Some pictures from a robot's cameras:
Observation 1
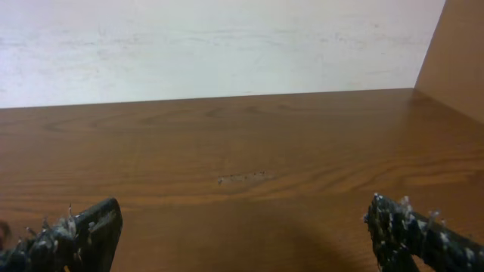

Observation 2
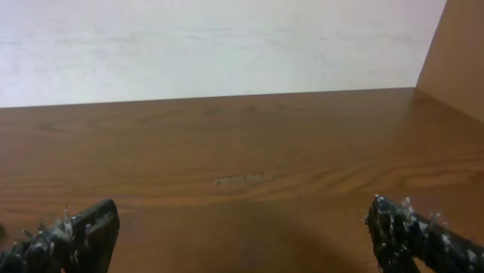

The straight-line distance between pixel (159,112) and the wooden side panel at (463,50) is 65 centimetres.
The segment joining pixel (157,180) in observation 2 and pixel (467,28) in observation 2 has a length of 67 centimetres.
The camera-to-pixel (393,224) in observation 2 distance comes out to 8 centimetres.
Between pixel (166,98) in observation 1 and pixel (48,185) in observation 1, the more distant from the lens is pixel (166,98) in observation 1.
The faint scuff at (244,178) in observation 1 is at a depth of 36 centimetres.
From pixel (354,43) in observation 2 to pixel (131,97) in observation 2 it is 53 centimetres.
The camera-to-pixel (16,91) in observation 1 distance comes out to 54 centimetres.
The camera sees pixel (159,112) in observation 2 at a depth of 53 centimetres.
